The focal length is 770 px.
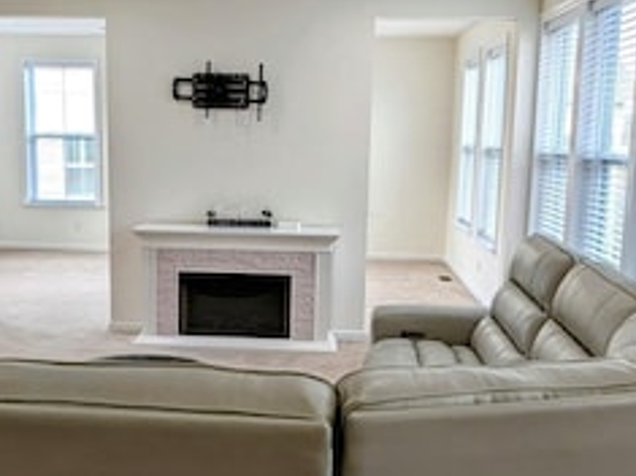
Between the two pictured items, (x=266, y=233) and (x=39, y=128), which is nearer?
(x=266, y=233)

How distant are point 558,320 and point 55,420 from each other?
7.26 ft

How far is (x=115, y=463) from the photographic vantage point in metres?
1.49

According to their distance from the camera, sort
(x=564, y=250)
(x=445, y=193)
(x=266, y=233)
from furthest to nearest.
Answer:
(x=445, y=193)
(x=266, y=233)
(x=564, y=250)

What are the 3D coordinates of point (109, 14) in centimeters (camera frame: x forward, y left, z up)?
(556, 153, 161)

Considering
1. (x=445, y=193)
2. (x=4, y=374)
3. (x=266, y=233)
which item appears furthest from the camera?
(x=445, y=193)

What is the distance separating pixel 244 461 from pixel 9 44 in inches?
356

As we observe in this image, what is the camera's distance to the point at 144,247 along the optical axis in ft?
18.1

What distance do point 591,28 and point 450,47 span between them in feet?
15.2

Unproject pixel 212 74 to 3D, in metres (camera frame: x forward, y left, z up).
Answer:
(5.60, 0.78, 1.18)

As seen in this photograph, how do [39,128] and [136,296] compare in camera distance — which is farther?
[39,128]

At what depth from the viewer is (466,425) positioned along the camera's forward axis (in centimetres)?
156

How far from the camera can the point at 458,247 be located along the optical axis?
27.9 feet

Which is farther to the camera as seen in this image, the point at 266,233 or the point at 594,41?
the point at 266,233

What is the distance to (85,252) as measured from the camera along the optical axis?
9.47 metres

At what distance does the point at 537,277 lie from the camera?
11.7 ft

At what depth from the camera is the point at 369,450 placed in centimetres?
152

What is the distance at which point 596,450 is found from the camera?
1664 millimetres

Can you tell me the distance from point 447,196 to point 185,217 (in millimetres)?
4275

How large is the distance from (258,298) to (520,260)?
2.28 metres

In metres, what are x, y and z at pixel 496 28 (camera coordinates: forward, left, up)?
(7.08, -1.55, 1.85)

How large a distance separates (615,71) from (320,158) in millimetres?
2188

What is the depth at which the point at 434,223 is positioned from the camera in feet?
30.5
